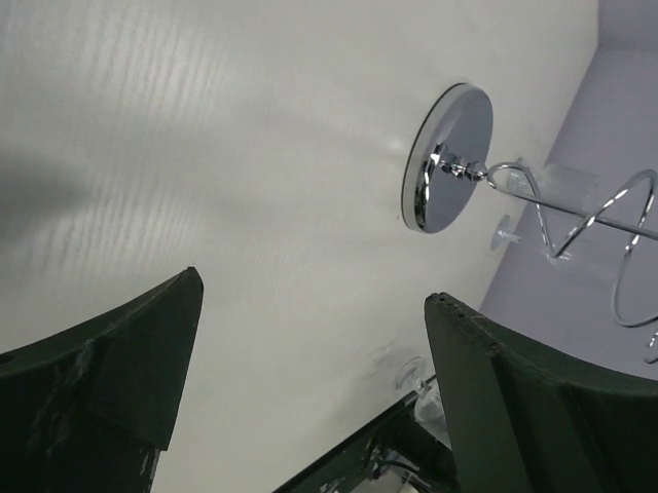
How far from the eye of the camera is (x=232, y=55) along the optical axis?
17.7cm

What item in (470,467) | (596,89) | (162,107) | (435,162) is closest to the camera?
(470,467)

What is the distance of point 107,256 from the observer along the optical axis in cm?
16.9

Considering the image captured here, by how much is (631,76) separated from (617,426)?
3.182 feet

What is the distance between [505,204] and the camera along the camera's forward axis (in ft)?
2.25

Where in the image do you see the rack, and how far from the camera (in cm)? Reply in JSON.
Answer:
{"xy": [447, 159], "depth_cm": 36.2}

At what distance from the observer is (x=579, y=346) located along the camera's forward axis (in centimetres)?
81.8

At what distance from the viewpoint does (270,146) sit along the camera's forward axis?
0.22m

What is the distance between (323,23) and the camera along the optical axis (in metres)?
0.21

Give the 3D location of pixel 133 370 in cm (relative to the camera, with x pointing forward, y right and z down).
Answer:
(9.7, -4.8, 2.9)

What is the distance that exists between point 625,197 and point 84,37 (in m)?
0.92

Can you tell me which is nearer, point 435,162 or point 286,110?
point 286,110

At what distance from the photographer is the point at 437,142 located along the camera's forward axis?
34.1cm

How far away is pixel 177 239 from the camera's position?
0.635 ft

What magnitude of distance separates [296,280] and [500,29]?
1.052 feet

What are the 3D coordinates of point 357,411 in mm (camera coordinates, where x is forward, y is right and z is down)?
(507, 32, 202)

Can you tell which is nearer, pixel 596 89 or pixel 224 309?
pixel 224 309

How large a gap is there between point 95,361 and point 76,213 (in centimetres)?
9.4
